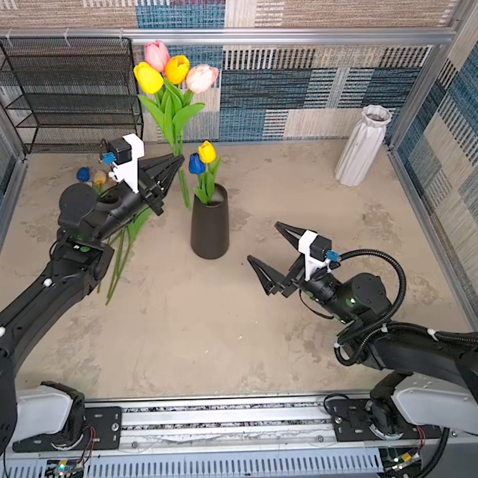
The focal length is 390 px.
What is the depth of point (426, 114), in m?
1.129
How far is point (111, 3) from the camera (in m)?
0.921
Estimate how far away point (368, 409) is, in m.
0.754
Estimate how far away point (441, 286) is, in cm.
94.2
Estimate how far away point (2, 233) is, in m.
1.056
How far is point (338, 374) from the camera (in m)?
0.812
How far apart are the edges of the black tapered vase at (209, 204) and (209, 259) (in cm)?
17.0
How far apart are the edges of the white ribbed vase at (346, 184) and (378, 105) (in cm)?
23.6
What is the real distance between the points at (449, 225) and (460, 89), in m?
0.351
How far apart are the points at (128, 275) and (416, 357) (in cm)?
62.4
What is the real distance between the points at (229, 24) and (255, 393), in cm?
84.9
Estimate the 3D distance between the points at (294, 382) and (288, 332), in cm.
10.1
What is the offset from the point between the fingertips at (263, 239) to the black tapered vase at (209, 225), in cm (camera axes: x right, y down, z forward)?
-9.8, -1.0, 15.4
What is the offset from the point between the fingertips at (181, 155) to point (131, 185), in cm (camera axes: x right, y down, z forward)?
-7.9, 5.2, -5.8
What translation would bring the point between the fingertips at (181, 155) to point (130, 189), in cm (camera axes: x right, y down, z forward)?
-8.4, 5.9, -4.5
